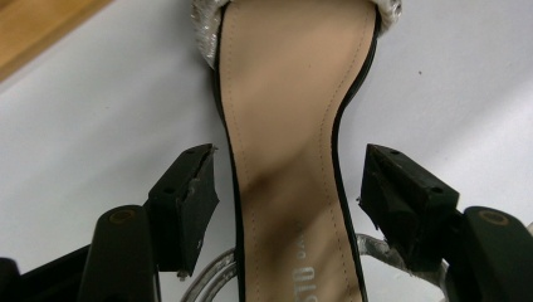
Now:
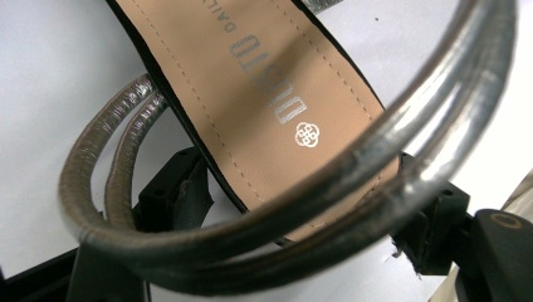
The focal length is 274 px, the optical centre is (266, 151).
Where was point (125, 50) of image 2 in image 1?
[201, 94]
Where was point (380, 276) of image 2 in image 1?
[389, 291]
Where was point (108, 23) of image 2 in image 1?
[190, 70]
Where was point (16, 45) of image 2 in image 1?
[121, 88]
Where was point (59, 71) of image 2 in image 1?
[151, 109]
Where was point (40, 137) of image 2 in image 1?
[137, 162]
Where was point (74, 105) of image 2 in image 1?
[162, 138]
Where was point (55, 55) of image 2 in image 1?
[149, 97]
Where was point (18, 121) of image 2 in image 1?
[121, 148]
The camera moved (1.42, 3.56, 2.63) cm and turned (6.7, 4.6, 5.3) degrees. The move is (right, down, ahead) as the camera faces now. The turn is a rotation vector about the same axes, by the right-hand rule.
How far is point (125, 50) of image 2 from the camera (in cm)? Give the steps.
In image 1: (201, 94)
Lens distortion: small
Corrected for the turn = (201, 94) rotated by (-6.7, -4.6, -5.3) degrees = (175, 133)
Disparity in y = 133 − 50 = 83 px
Pixels from centre = 133 − 151 = -18 px
Depth = (focal length × move down − pixels from centre × move ahead) ÷ disparity = (274 × 3.56 − (-18) × 2.63) ÷ 83 = (975.44 − (-47.34)) ÷ 83 = 1022.78 ÷ 83 = 12.3 cm
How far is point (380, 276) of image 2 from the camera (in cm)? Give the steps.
In image 1: (389, 291)
Lens distortion: small
Corrected for the turn = (389, 291) rotated by (-6.7, -4.6, -5.3) degrees = (385, 316)
Disparity in y = 316 − 276 = 40 px
Pixels from centre = 316 − 151 = 165 px
Depth = (focal length × move down − pixels from centre × move ahead) ÷ disparity = (274 × 3.56 − 165 × 2.63) ÷ 40 = (975.44 − 433.95) ÷ 40 = 541.49 ÷ 40 = 13.5 cm
